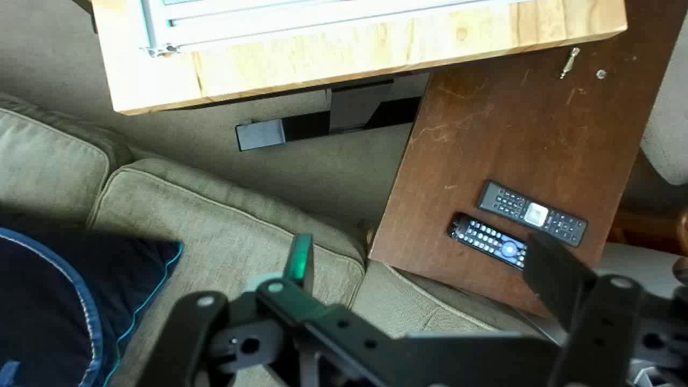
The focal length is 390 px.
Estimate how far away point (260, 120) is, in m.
1.16
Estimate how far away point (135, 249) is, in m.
0.75
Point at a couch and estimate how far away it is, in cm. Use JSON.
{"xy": [77, 181], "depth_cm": 80.8}
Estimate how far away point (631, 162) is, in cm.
68.3
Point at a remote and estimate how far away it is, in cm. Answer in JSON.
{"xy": [500, 200], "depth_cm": 66.7}
